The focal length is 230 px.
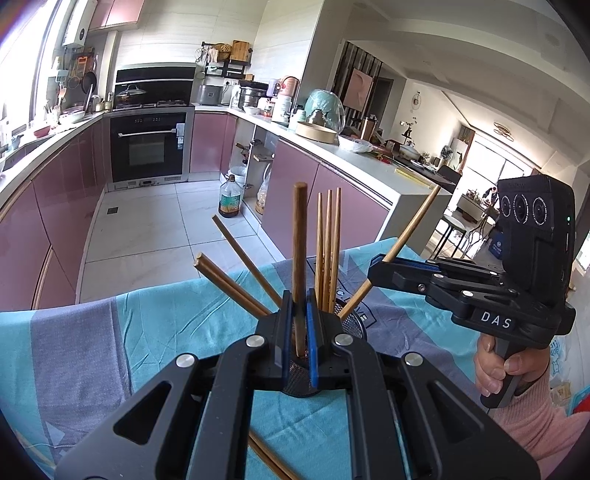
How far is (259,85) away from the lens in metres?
1.634

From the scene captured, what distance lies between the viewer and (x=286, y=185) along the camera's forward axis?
124.3cm

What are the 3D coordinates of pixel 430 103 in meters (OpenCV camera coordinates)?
(3.013, -3.040, 3.818)

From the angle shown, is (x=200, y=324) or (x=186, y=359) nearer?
(x=186, y=359)

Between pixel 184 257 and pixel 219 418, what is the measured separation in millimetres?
1442

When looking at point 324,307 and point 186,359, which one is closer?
point 186,359

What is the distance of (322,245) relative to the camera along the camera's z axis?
23.0 centimetres

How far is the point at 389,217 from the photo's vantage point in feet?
2.347

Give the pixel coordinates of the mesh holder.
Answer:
[350, 325]

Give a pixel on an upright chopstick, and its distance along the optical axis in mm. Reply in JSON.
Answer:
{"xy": [299, 259], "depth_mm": 115}

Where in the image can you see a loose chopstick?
[266, 458]

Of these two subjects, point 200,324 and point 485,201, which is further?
point 485,201

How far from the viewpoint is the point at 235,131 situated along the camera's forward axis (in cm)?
183.0

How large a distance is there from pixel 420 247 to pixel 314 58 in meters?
1.536

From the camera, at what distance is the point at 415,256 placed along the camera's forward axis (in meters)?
0.534

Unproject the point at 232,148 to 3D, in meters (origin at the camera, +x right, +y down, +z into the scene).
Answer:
(-0.589, -0.821, 1.910)

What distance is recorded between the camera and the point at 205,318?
0.272 metres

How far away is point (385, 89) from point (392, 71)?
17.07 inches

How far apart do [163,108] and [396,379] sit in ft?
7.368

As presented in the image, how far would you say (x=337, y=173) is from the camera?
2.922 ft
